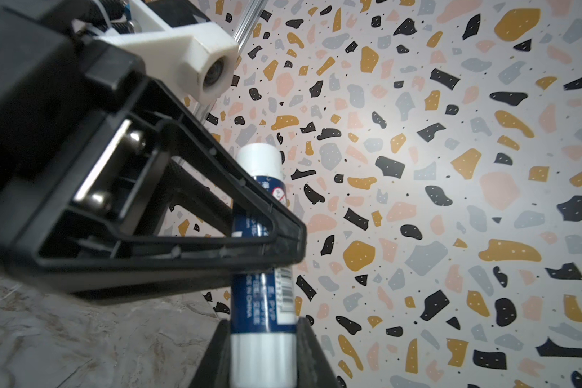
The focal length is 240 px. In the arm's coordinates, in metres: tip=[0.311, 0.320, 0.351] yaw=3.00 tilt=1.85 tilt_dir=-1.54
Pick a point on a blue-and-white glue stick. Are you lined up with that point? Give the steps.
Blue-and-white glue stick: pixel (262, 313)
Where the gripper would land if it went straight down: (260, 331)
Gap right in the picture ≈ -0.007 m
Gap up in the picture ≈ -0.010 m, after correcting for the viewing angle (in raw pixels, the point is above the landing spot)
Picture right, in the arm's axes = (cos(yaw), sin(yaw)) = (cos(3.00), sin(3.00)) = (-0.990, 0.141)
Picture up, in the arm's axes = (-sin(yaw), cos(yaw)) = (-0.141, -0.990)
Move = gap right × picture right + gap up × picture up = -0.007 × (-0.990, 0.141) + (-0.010) × (-0.141, -0.990) = (0.008, 0.009) m
Target = tip + move = (0.311, 0.320) + (0.008, 0.009) = (0.319, 0.329) m
Distance to move = √(0.008² + 0.009²) = 0.012 m
Lined up (within 0.02 m)? 0.012 < 0.02, so yes
